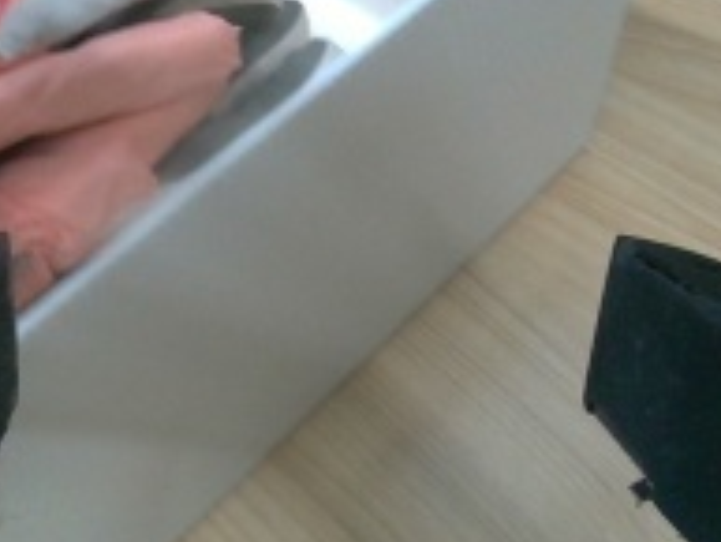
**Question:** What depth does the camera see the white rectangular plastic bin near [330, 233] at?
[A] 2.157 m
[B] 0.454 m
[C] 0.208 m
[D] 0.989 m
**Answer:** [C] 0.208 m

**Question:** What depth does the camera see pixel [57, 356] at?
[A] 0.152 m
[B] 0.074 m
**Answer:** [A] 0.152 m

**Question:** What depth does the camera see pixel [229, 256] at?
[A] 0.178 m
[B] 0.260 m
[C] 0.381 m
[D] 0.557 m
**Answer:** [A] 0.178 m

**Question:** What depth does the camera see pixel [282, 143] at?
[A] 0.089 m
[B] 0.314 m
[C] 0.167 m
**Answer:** [C] 0.167 m

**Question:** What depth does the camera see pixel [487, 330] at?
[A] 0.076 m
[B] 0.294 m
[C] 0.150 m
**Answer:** [B] 0.294 m

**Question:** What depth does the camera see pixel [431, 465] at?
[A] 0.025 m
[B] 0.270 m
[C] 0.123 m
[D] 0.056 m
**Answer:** [B] 0.270 m

